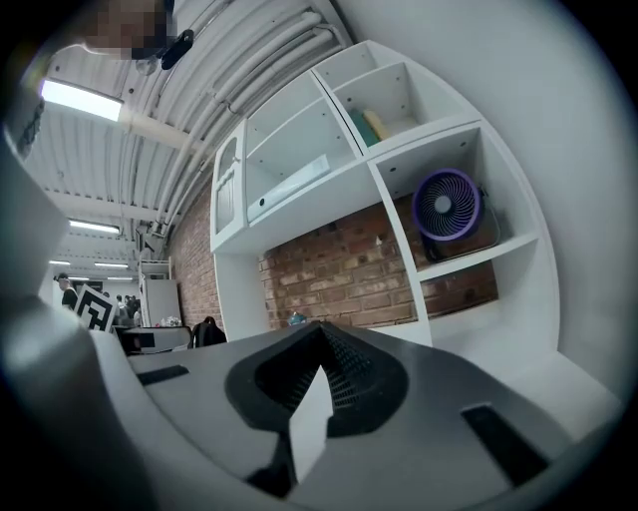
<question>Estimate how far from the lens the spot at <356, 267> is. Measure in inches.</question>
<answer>24.3</answer>
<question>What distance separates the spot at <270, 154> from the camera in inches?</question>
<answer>22.2</answer>
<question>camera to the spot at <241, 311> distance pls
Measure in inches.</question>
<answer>25.1</answer>
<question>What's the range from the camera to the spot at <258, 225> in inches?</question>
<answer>19.0</answer>
